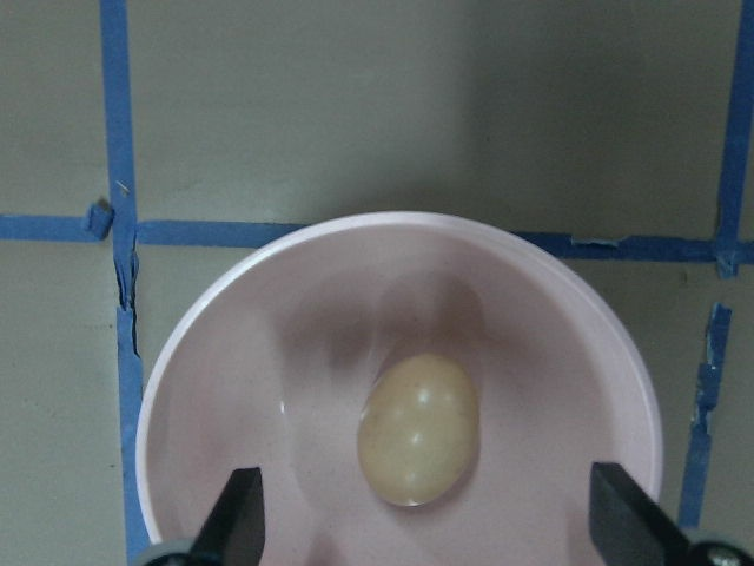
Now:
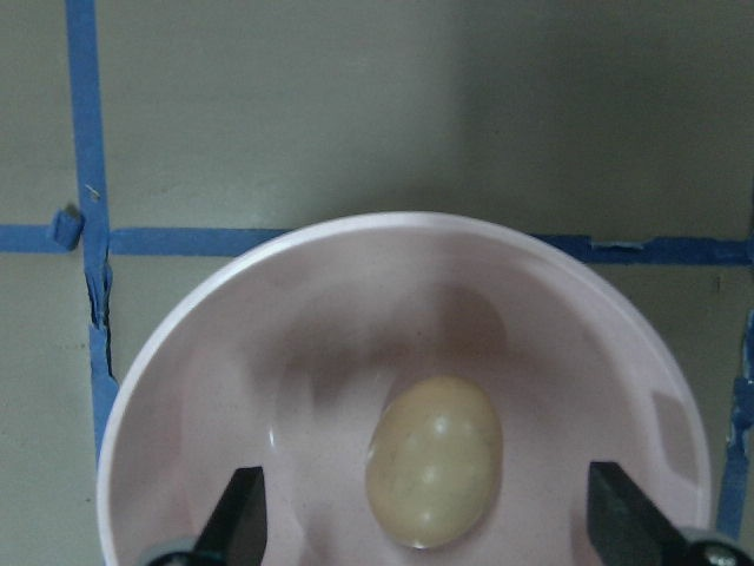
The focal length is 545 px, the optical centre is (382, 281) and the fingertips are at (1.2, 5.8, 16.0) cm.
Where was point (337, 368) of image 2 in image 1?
[340, 347]
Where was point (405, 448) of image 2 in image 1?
[392, 416]
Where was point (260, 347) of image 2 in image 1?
[274, 329]
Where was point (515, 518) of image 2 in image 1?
[494, 482]
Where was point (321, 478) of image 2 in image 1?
[321, 442]
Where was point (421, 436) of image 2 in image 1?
[406, 406]
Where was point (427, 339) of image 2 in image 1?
[418, 322]
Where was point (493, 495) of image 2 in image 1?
[472, 460]
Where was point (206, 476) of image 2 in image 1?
[224, 442]
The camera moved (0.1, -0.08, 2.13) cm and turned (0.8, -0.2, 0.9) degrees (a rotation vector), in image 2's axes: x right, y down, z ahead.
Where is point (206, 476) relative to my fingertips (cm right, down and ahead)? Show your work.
Same point in image 1: (224, 442)
Lens distortion: small
Without the rotation = (224, 442) rotated by (-0.8, 0.2, -0.9) degrees = (228, 453)
Parallax in y = 453 − 476 = -23 px
Pixels from centre = 453 − 281 = 172 px
Depth = (focal length × move down − pixels from centre × move ahead) ÷ parallax = (545 × (-0.08) − 172 × 2.13) ÷ (-23) = (-43.6 − 366.36) ÷ (-23) = -409.96 ÷ (-23) = 17.8 cm
Right of the camera = (x − centre x) × depth ÷ focal length = (206 − 382) × 17.8 ÷ 545 = -5.7 cm
Down from the camera = (y − centre y) × depth ÷ focal length = (476 − 281) × 17.8 ÷ 545 = 6.4 cm
From the fingertips = (right, down, depth) − fingertips = (-5.7, 6.4, 17.8) − (1.2, 5.8, 16.0) = (-6.9, 0.6, 1.8) cm
If I closed now, would that point be between the fingertips? no
